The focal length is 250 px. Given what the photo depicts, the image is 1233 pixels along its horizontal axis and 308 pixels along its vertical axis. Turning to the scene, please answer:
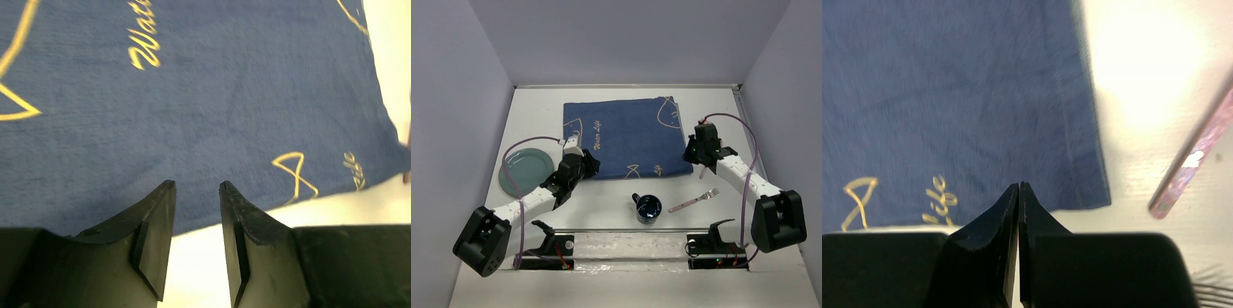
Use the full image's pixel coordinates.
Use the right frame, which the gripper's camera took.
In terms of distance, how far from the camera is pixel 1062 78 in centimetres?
19.2

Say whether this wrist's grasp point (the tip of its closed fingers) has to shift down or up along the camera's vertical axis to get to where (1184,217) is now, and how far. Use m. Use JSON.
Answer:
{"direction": "down", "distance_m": 0.029}

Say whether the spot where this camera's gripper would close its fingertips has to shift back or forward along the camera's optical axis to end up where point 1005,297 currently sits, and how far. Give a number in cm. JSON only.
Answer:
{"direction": "back", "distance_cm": 7.7}

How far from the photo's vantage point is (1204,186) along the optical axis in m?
0.189

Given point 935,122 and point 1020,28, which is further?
point 935,122

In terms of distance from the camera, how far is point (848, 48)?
0.752ft

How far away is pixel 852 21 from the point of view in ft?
0.727

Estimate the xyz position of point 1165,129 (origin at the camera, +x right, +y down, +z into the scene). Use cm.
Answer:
(10.2, -2.0, 18.7)

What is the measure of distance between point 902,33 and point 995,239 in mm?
214

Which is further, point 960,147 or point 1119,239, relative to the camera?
point 960,147

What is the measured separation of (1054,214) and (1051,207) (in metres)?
0.021

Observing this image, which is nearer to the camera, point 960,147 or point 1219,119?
point 1219,119

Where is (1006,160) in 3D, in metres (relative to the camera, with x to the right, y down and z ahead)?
(-0.019, 0.003, 0.214)

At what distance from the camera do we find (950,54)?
0.207m

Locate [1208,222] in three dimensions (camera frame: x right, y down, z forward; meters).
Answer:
(0.139, 0.052, 0.194)

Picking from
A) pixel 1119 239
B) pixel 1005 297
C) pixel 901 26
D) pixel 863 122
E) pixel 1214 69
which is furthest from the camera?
pixel 863 122

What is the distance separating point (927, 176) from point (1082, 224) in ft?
0.478

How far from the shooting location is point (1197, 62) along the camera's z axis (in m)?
0.172

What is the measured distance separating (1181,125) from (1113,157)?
54 mm

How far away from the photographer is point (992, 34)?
19.6 cm

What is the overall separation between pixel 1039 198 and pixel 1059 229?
0.133 metres

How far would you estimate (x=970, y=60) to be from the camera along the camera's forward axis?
0.204m

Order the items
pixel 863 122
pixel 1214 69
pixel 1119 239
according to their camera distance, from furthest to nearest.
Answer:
pixel 863 122
pixel 1214 69
pixel 1119 239

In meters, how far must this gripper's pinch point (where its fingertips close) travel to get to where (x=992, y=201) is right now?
0.079

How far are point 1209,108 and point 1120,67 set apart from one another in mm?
68

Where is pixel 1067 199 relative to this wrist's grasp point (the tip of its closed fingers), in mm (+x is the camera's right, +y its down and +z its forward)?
(36, 15, 54)

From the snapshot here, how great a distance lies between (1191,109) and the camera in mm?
180
